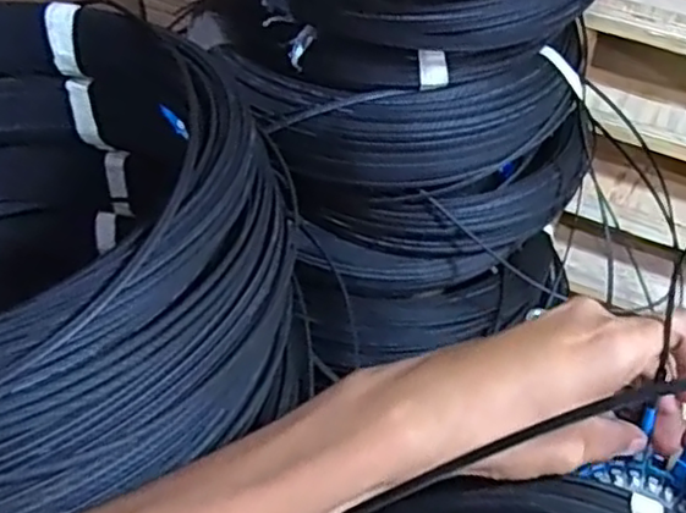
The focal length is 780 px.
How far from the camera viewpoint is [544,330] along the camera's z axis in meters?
0.344

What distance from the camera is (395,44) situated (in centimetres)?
52.8

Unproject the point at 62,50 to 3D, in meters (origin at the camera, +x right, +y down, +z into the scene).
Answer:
(-0.158, -0.122, 0.478)

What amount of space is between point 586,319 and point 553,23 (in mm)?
285

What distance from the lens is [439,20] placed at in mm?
504

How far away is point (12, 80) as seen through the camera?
0.519 m

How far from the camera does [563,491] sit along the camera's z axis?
35.1cm

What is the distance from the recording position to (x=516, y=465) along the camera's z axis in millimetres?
335

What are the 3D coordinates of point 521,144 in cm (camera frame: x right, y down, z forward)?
(13.7, -8.5, 57.5)

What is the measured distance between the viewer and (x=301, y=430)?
32.6 centimetres

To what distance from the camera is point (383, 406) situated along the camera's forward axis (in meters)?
0.330

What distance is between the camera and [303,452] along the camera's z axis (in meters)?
0.320

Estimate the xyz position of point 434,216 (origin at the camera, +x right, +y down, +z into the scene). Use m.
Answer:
(0.073, -0.031, 0.598)
